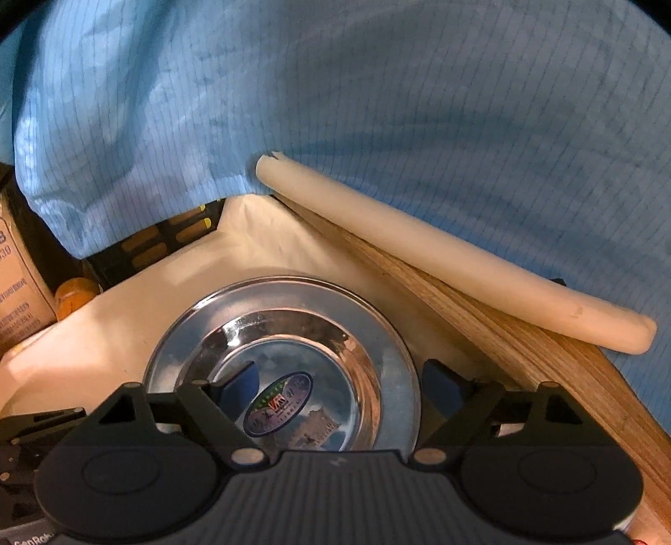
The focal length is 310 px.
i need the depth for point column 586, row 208 99 mm.
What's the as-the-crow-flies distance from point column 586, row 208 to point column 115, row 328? 290 mm.
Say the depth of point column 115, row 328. 184 mm.
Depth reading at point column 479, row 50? 86 mm.
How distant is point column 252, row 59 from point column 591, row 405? 233 mm.
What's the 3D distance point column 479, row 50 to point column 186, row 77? 145 mm.
